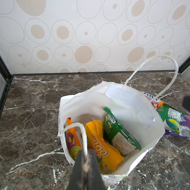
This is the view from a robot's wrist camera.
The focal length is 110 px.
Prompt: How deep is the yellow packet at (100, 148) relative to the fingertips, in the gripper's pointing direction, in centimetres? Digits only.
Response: 14.3

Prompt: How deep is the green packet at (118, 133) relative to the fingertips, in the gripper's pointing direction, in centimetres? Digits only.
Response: 16.3

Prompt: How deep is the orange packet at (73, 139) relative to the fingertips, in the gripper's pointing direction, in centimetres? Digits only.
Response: 16.3

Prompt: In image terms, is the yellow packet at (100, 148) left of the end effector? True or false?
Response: false

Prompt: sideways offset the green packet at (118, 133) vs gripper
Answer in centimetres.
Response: right by 9.8

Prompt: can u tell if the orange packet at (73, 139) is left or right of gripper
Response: left

